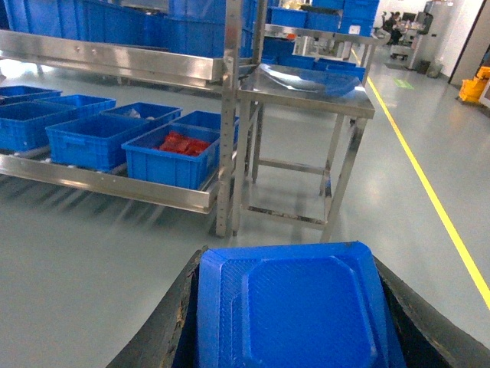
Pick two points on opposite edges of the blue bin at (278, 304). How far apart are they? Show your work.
Physical size ≈ 4.7 cm
Edges: (197, 304), (386, 304)
Size in the image = 386 - 197 = 189 px
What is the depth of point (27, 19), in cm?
115.1
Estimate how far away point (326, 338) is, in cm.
6.7
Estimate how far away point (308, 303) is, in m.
0.070
